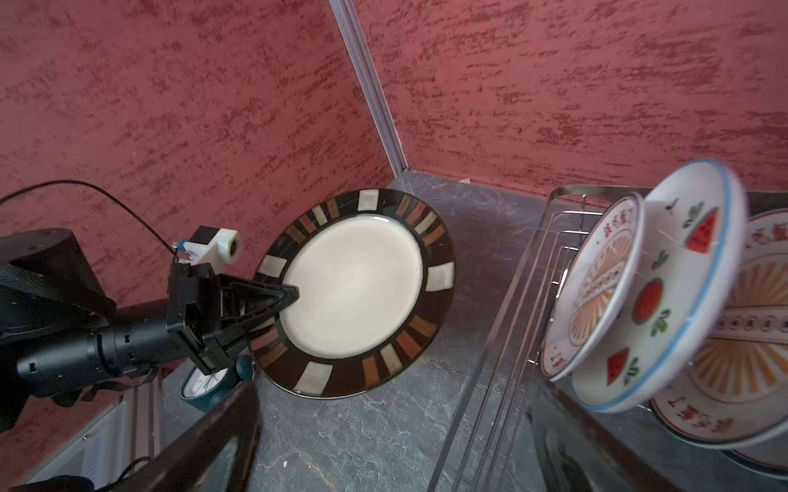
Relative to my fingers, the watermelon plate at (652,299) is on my right.
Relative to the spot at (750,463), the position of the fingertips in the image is higher.
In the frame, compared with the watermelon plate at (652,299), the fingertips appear lower.
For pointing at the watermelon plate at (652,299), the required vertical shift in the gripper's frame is down.
